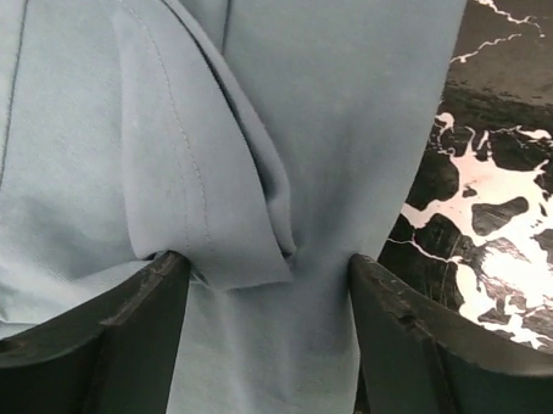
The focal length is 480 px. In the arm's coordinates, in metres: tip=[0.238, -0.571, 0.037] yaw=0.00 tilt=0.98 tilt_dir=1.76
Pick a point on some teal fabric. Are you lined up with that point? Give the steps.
Teal fabric: at (208, 87)
Spot straight below the gripper: (273, 268)
Gap right in the image ≈ -0.020 m
Gap up in the image ≈ 0.059 m
Image right, in the arm's axes = (cos(yaw), sin(yaw)) = (cos(0.00), sin(0.00)) = (1.000, 0.000)
Image up, in the arm's axes = (-sin(yaw), cos(yaw)) = (0.000, 1.000)
Move = gap right * image right + gap up * image up = -0.020 * (1.000, 0.000) + 0.059 * (0.000, 1.000) = (-0.020, 0.059) m
Target = tip + move = (0.238, -0.571) + (-0.020, 0.059) = (0.218, -0.512) m
Distance to move = sqrt((-0.020)^2 + 0.059^2) = 0.062 m
Lined up (within 0.02 m)? 0.062 >= 0.02, so no
